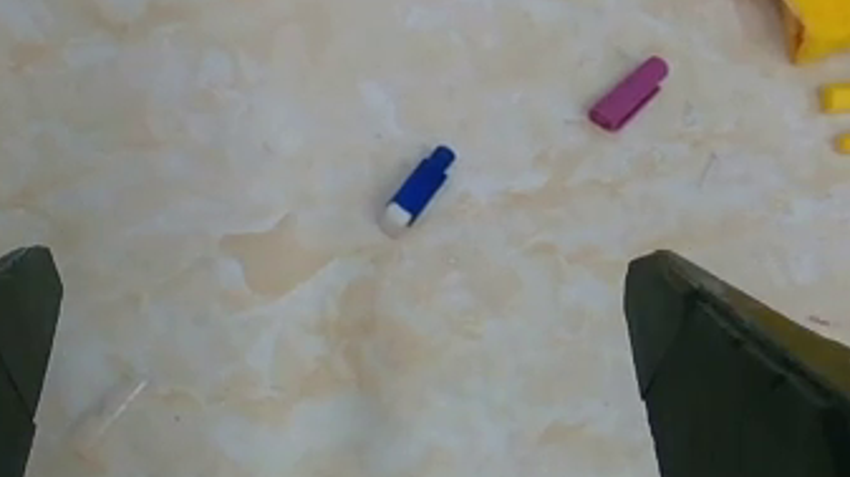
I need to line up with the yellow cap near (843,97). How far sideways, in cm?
22 centimeters right or so.

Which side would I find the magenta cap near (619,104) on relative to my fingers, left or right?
I'd say right.

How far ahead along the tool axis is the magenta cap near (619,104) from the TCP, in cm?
20 centimeters or so.

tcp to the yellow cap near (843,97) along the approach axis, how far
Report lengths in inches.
Around 8 inches forward.

